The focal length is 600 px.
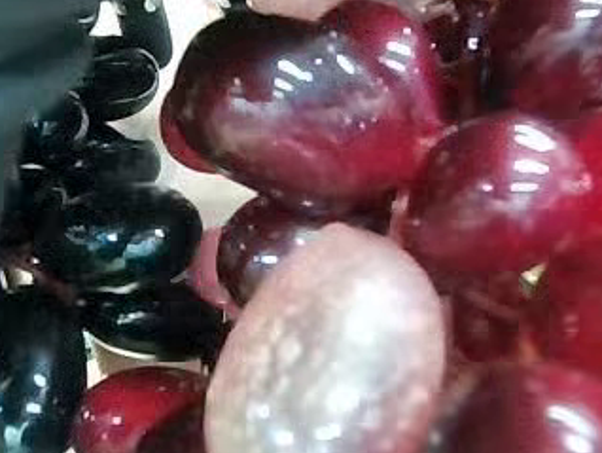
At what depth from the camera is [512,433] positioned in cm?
6.4

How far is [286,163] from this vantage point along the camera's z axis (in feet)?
0.242

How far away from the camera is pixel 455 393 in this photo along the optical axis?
0.237ft

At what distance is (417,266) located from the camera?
0.075 meters

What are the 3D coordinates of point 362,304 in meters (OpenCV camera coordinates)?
(0.007, 0.009, 0.067)

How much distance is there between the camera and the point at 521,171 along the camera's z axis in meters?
0.073

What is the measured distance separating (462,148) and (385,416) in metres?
0.033

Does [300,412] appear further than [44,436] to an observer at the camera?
No

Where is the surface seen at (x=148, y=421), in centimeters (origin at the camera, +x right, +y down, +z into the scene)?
(-2.3, 3.0, 9.0)

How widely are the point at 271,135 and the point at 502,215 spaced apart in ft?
0.094

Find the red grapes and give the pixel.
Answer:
(430, 254)

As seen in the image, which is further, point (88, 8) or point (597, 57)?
point (597, 57)

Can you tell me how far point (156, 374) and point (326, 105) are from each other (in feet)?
0.170

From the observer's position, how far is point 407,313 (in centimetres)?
6.8

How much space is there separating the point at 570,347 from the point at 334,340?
31 mm

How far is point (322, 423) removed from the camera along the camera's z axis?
6.3cm

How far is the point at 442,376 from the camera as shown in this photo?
0.233ft
